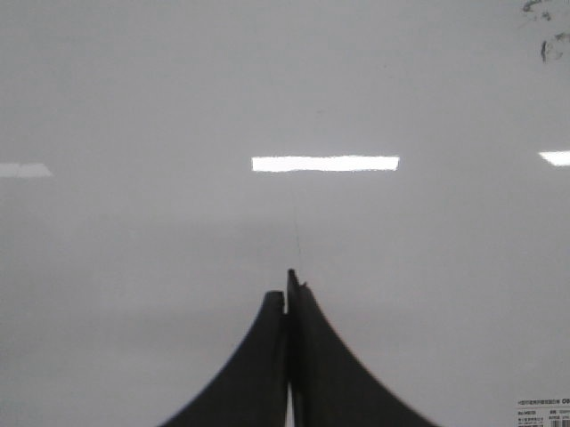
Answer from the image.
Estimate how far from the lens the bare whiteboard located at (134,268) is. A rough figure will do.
~0.31 m.

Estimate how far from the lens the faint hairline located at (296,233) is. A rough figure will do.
~0.30 m.

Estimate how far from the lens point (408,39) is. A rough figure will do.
~0.31 m.

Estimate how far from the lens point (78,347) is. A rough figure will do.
~0.31 m.

